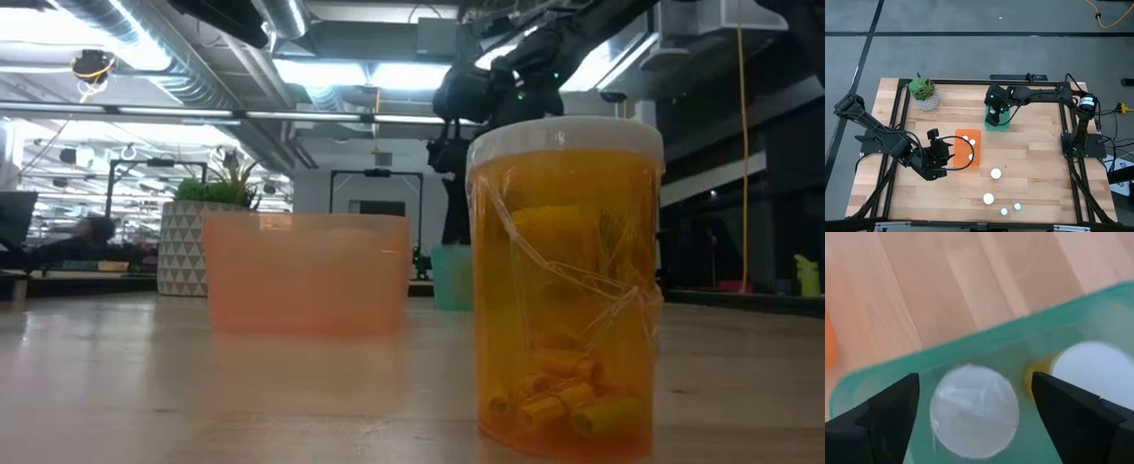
closer to camera: the point at x=1037, y=310 or the white-topped medicine bottle at x=974, y=412?
The white-topped medicine bottle at x=974, y=412
Could you estimate how far the teal bin at x=946, y=349 is from the camera? Roughly is fine. Say it as you would aloud.
Seventeen centimetres
How far apart are the white-topped medicine bottle at x=974, y=412 and the teal bin at x=946, y=349 in real space, point to point? Roughly is fine. Say it as you would aloud.
Eight centimetres
What is the distance between the camera and the point at x=1029, y=424? Roughly is fine. Say it as you would aloud.
Seventeen centimetres
Which would the camera see as farther away: the point at x=1101, y=401 or the point at x=1111, y=327?
The point at x=1111, y=327
